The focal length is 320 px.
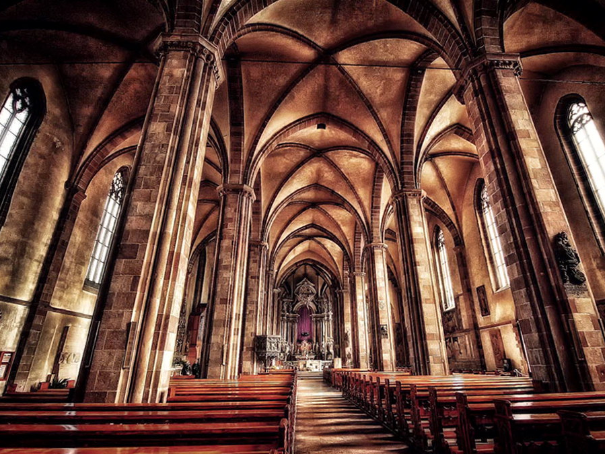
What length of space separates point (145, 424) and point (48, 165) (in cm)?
1220

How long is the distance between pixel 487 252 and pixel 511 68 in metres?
10.5

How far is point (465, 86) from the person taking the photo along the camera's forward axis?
6953 mm

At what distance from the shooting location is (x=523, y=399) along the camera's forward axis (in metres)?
3.20

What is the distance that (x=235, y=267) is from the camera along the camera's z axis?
10539 millimetres

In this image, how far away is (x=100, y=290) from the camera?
4470 mm

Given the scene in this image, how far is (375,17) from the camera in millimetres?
9419

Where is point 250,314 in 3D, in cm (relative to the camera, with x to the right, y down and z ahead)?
(-241, 411, 1485)

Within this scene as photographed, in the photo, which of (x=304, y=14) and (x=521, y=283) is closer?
(x=521, y=283)

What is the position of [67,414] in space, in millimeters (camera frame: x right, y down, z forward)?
(-1766, 1412, 2418)

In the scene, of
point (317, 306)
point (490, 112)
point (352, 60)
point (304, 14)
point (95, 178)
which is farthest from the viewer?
point (317, 306)

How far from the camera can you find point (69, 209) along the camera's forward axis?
38.9 feet

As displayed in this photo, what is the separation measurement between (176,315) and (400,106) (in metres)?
10.7

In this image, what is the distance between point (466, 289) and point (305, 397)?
33.3 ft

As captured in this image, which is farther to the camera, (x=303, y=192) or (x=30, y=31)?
(x=303, y=192)

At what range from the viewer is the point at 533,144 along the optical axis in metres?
5.70

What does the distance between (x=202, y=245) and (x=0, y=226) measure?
13.3m

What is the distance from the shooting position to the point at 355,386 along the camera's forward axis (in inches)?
386

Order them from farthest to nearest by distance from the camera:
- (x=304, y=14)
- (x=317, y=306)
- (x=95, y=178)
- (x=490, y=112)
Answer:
(x=317, y=306) → (x=95, y=178) → (x=304, y=14) → (x=490, y=112)

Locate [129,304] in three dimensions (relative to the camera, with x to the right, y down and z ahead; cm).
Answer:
(-239, 108, 443)

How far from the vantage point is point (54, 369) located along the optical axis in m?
11.6

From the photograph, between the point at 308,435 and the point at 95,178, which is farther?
the point at 95,178

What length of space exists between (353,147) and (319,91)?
11.3ft
